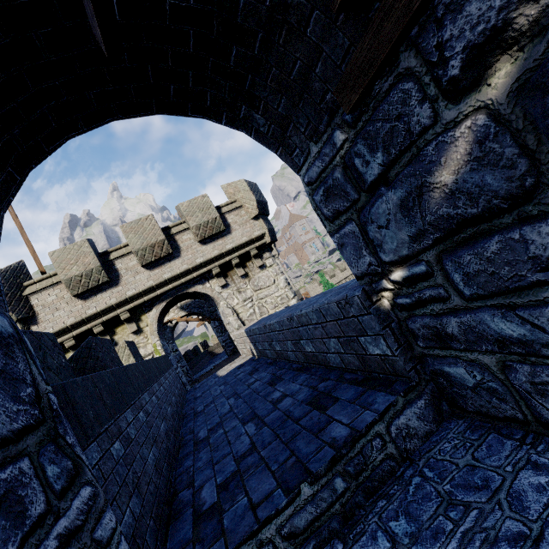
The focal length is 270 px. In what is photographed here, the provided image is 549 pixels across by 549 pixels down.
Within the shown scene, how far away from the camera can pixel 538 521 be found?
157cm

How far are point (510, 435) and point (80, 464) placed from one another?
3188 mm

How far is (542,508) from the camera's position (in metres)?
1.62

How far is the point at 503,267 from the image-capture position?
170 centimetres

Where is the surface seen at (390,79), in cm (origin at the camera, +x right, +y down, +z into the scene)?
(74, -124, 174)

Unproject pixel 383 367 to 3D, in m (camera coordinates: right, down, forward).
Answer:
(1.19, 1.02, 3.02)

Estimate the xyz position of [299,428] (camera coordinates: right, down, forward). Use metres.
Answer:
(0.28, 1.72, 3.07)

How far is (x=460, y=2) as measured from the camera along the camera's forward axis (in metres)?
1.31

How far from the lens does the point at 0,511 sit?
118cm

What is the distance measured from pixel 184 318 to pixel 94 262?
28.6 feet

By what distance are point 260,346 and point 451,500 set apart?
6347mm

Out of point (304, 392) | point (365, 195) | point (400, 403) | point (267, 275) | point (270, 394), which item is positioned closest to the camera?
point (365, 195)

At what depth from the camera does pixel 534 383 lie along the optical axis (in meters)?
1.86

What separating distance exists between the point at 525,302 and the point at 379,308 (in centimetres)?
120

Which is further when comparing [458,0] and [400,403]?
[400,403]

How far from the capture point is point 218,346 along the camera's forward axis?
29625 mm

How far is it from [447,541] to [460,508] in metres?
0.24

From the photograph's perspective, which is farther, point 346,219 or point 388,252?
point 346,219

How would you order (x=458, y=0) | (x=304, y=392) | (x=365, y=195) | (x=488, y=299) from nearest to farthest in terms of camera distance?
1. (x=458, y=0)
2. (x=488, y=299)
3. (x=365, y=195)
4. (x=304, y=392)

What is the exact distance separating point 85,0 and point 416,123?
1.92 m

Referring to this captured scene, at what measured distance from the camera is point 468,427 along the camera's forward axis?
95.7 inches

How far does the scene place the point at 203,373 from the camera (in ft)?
61.4

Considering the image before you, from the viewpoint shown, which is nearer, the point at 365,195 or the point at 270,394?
the point at 365,195
